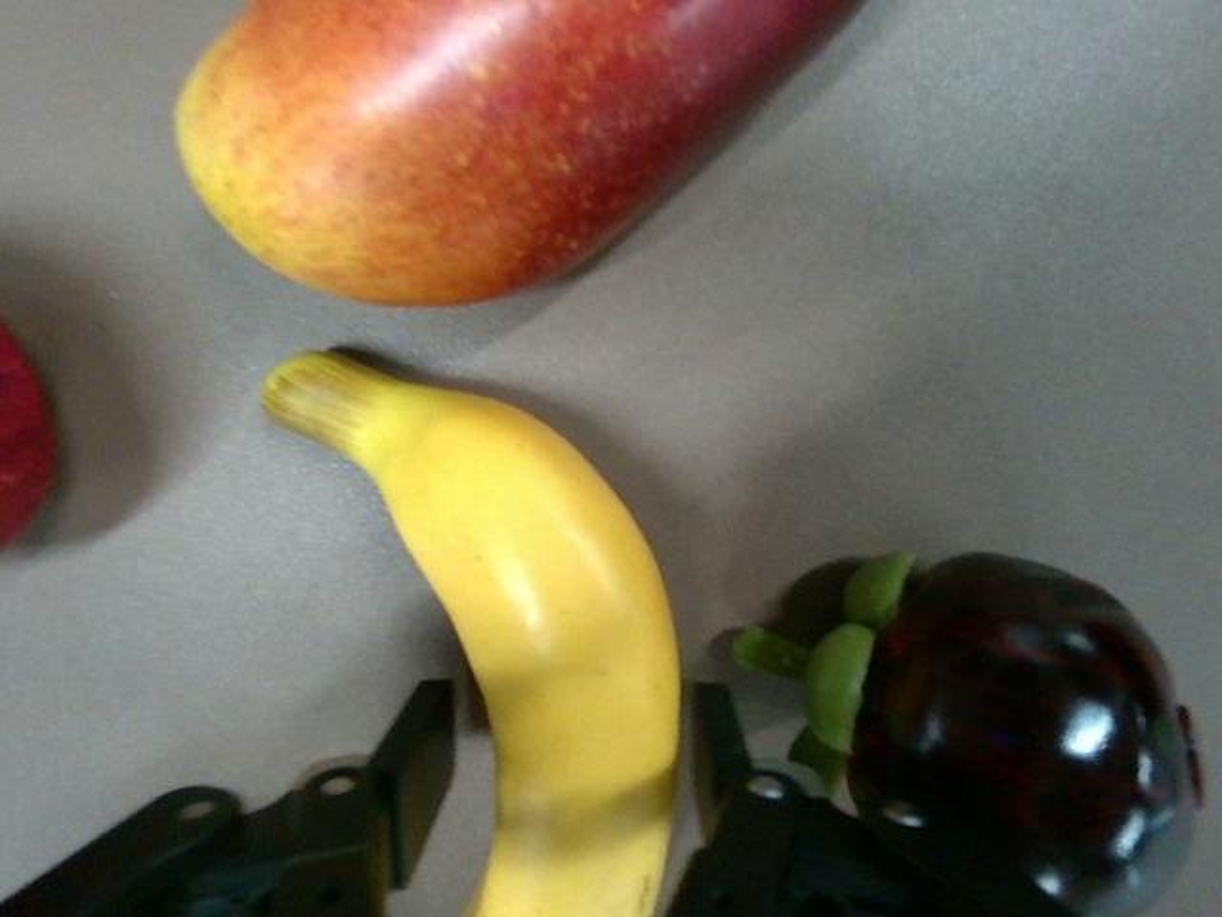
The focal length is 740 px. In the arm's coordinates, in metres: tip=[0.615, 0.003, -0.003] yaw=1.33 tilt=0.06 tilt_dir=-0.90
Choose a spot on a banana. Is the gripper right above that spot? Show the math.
Banana: pixel (537, 562)
Spot straight below the gripper: (570, 746)
Error right in the picture ~ -0.001 m
Error up in the picture ~ 0.050 m
Picture right, in the arm's axes = (cos(yaw), sin(yaw)) = (cos(1.33), sin(1.33)) = (0.238, 0.971)
Picture up, in the arm's axes = (-sin(yaw), cos(yaw)) = (-0.971, 0.238)
Move = error right * picture right + error up * picture up = -0.001 * (0.238, 0.971) + 0.050 * (-0.971, 0.238) = (-0.049, 0.011) m
New position = tip + move = (0.615, 0.003) + (-0.049, 0.011) = (0.566, 0.014) m
Distance to move = sqrt((-0.049)**2 + 0.011**2) = 0.050 m
Lined up (within 0.02 m)? 0.050 >= 0.02, so no
